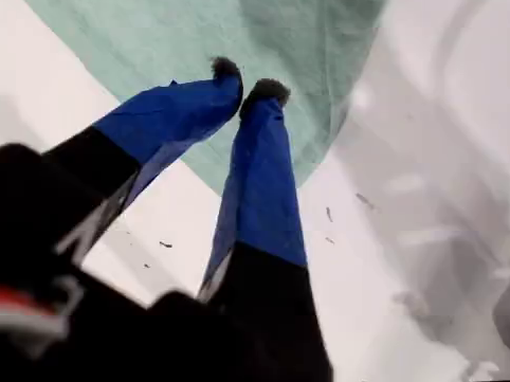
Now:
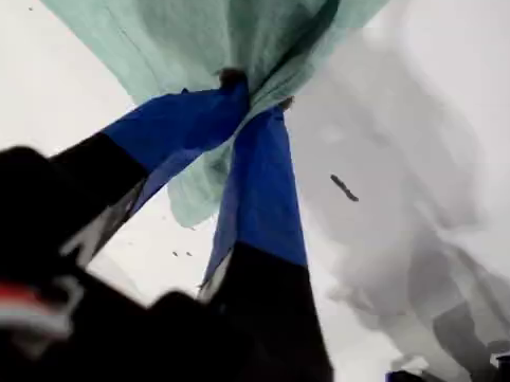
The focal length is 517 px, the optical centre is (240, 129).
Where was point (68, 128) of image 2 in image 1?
[160, 192]
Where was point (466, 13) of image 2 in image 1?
[412, 41]
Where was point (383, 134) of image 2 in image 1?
[385, 147]
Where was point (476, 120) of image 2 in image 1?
[447, 120]
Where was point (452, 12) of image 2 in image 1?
[403, 42]
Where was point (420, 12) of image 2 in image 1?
[383, 47]
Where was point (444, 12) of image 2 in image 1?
[398, 43]
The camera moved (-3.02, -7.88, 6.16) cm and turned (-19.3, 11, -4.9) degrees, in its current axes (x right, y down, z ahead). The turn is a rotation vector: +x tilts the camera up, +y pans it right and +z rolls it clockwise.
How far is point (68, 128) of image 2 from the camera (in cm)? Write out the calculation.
In image 1: (160, 192)
Lens distortion: small
Without the rotation = (160, 192) rotated by (19.3, -11, 4.9) degrees = (53, 2)
Disparity in y = 2 - 128 = -126 px
Pixels from centre = 2 - 129 = -127 px
Depth = (focal length * move down - pixels from centre * move ahead) / disparity = (517 * (-7.88) - (-127) * 6.16) / (-126) = (-4073.96 - (-782.32)) / (-126) = -3291.64 / (-126) = 26.1 cm
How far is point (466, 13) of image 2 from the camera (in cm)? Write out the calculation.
In image 1: (412, 41)
Lens distortion: small
Without the rotation = (412, 41) rotated by (19.3, -11, 4.9) degrees = (335, -135)
Disparity in y = -135 - 13 = -148 px
Pixels from centre = -135 - 129 = -264 px
Depth = (focal length * move down - pixels from centre * move ahead) / disparity = (517 * (-7.88) - (-264) * 6.16) / (-148) = (-4073.96 - (-1626.24)) / (-148) = -2447.72 / (-148) = 16.5 cm
